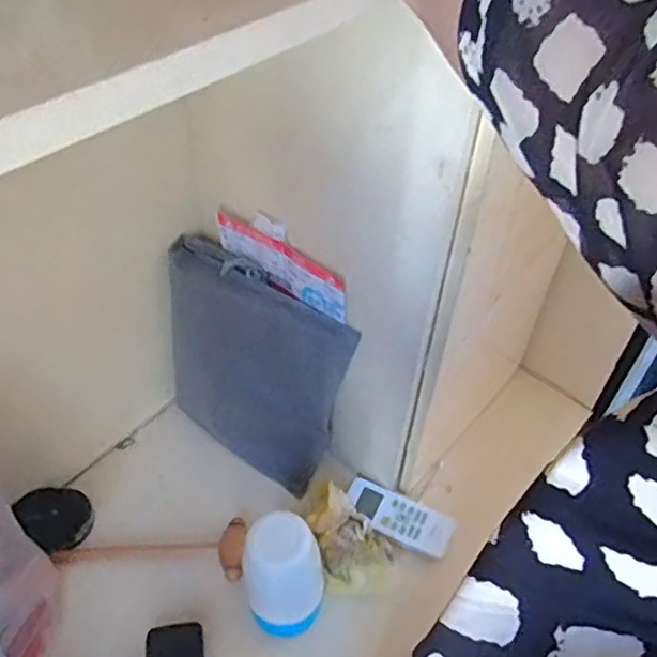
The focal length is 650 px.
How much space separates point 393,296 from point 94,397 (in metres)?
0.451

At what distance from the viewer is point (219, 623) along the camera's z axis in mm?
684

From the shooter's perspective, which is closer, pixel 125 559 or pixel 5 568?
pixel 5 568

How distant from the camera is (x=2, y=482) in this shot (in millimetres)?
772

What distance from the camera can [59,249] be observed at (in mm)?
801

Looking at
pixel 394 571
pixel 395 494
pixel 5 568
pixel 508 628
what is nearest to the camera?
pixel 508 628

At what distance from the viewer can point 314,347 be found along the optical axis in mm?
699

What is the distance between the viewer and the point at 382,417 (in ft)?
2.372

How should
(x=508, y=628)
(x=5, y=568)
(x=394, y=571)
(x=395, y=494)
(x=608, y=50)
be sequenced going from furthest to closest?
1. (x=395, y=494)
2. (x=394, y=571)
3. (x=5, y=568)
4. (x=508, y=628)
5. (x=608, y=50)

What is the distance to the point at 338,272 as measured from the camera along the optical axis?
62.5 centimetres

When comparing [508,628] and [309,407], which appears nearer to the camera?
[508,628]

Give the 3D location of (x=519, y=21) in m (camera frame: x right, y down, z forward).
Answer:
(0.061, -0.098, 0.209)

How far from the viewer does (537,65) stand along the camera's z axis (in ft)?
0.689

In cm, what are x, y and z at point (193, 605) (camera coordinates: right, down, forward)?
(-14.3, 29.3, 69.2)

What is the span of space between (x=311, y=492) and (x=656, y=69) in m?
0.693

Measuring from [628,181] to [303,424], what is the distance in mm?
612

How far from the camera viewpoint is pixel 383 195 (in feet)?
1.741

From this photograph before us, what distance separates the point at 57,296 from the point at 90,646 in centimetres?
40.3

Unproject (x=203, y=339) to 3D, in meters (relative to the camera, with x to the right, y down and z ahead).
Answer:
(-0.145, 0.013, 0.759)

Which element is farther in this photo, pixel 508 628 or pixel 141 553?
pixel 141 553

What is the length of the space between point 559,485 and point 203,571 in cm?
59.2

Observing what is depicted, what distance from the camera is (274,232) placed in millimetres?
657

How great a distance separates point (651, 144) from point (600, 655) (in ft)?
0.489
